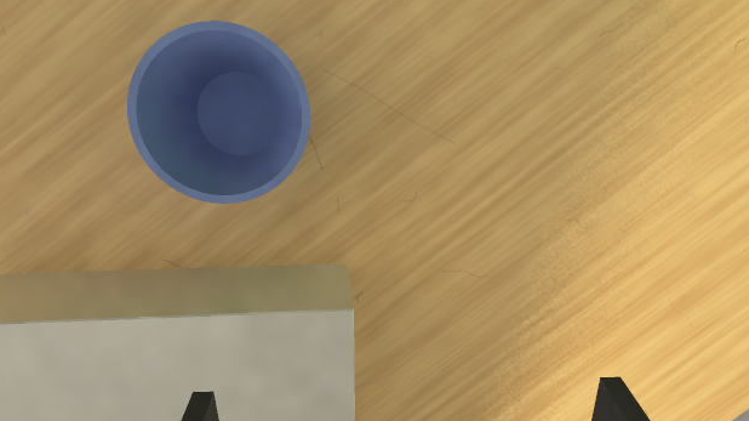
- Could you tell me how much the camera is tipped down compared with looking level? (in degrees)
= 77
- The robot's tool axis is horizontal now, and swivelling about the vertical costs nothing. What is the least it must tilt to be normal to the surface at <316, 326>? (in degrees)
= 90
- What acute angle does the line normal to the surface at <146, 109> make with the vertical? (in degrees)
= 76
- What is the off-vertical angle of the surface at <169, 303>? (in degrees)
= 0
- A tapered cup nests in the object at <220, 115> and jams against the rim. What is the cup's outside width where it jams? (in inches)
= 2
